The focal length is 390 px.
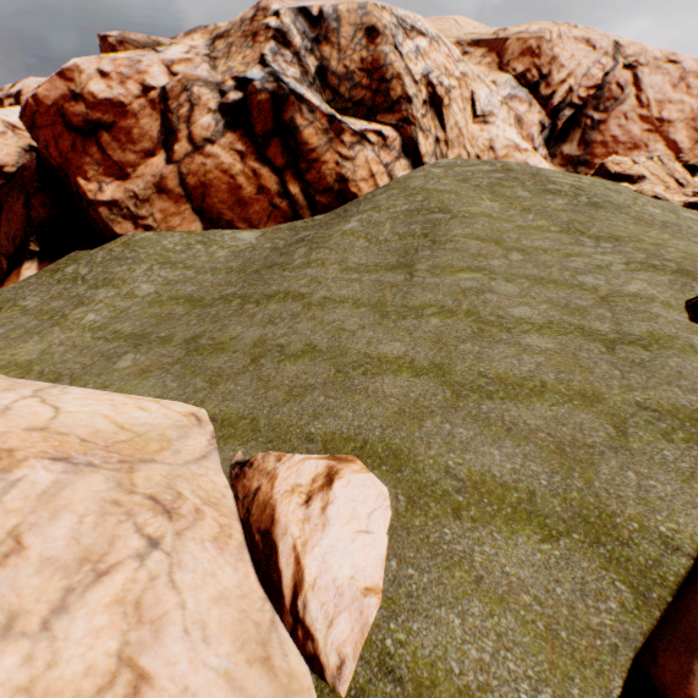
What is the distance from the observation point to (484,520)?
20.4 ft

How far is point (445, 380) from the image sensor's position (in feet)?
30.5

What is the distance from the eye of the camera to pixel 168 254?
22711mm

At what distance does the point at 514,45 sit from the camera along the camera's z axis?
39.8 m

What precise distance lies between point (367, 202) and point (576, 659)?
23.0 m

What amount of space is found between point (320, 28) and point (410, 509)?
3090 centimetres

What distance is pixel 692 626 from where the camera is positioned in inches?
177

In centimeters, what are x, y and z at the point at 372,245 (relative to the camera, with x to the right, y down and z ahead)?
(108, -490, 1830)

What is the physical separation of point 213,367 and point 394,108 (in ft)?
77.3

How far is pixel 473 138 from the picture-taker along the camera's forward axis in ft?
111

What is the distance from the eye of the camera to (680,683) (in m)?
4.02

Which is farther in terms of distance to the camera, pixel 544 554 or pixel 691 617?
pixel 544 554

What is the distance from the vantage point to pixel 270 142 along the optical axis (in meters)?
24.5

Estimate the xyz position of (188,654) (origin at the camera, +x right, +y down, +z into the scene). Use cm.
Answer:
(-187, 355, 460)

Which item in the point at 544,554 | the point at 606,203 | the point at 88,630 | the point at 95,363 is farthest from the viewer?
the point at 606,203

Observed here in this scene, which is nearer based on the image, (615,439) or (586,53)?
(615,439)

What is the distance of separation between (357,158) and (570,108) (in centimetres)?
3016

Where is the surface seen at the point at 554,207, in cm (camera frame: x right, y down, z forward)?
(1068, -741, 2048)

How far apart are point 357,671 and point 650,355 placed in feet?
29.8

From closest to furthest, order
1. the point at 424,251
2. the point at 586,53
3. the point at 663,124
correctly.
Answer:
the point at 424,251 < the point at 586,53 < the point at 663,124

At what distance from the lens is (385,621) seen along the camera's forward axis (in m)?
5.08

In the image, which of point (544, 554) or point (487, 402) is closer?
point (544, 554)

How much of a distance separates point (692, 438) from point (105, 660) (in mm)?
9408
